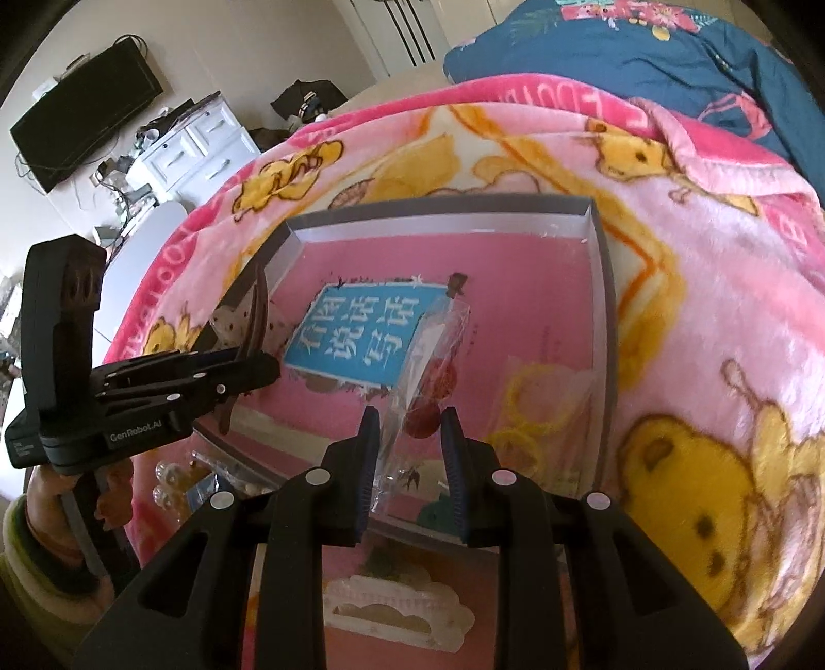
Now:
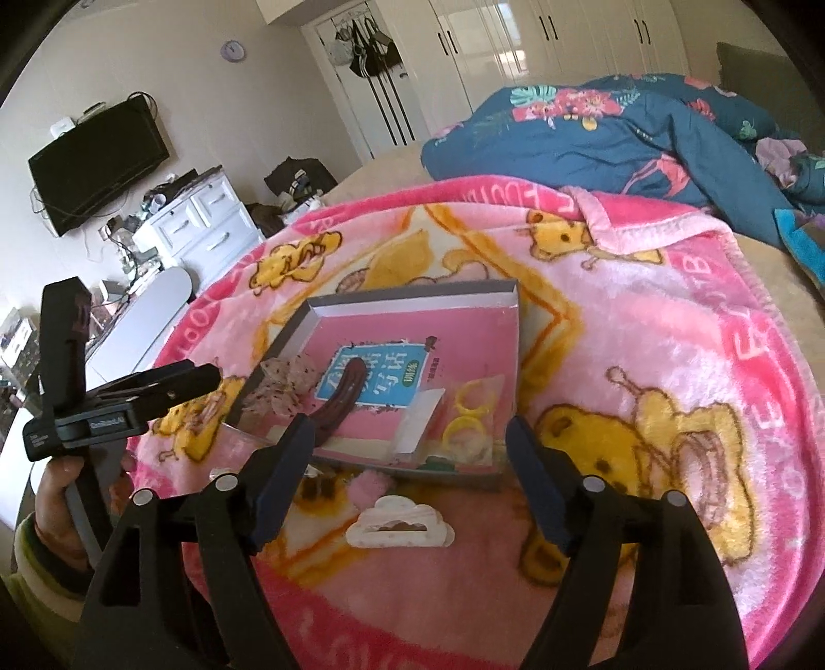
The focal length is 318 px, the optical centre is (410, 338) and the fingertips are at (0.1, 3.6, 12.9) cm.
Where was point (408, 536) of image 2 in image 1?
[402, 634]
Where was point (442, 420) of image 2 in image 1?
[472, 426]
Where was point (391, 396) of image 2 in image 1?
[390, 371]
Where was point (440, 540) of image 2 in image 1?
[448, 647]
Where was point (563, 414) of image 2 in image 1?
[663, 431]
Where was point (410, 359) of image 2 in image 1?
[423, 310]
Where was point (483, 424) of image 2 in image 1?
[545, 450]
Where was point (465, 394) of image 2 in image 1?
[518, 389]
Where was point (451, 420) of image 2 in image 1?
[490, 432]
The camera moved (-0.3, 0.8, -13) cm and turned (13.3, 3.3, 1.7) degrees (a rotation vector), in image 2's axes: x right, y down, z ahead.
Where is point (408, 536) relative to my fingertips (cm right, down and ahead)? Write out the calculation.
Match in image 1: (402, 634)
Lens distortion: too large to triangulate
Depth ≈ 19.0 cm
Right of the camera ≈ -0.1 cm
Down from the camera ≈ 13.8 cm
Offset = (right, down, depth) - fingertips = (-0.1, 13.8, 19.0) - (0.1, 3.6, 12.9) = (-0.2, 10.2, 6.1) cm
If I closed now, would that point be between the fingertips? no
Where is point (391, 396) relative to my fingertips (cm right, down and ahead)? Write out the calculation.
Match in image 1: (390, 371)
Lens distortion: small
Corrected for the turn = (390, 371) rotated by (-13.3, -3.3, -1.7) degrees = (372, 450)
Shift in y = 450 - 396 = 54 px
Pixels from centre = 450 - 338 = 112 px
Depth = (focal length · move down - pixels from centre · move ahead) / shift = (318 · 0.8 - 112 · (-13)) / 54 = (254.4 - (-1456)) / 54 = 1710.4 / 54 = 31.7 cm
Right of the camera = (x - centre x) · depth / focal length = (391 - 410) · 31.7 / 318 = -1.9 cm
Down from the camera = (y - centre y) · depth / focal length = (396 - 338) · 31.7 / 318 = 5.8 cm
Offset = (right, down, depth) - fingertips = (-1.9, 5.8, 31.7) - (0.1, 3.6, 12.9) = (-2.0, 2.2, 18.8) cm
If I closed now, would that point be between the fingertips? no
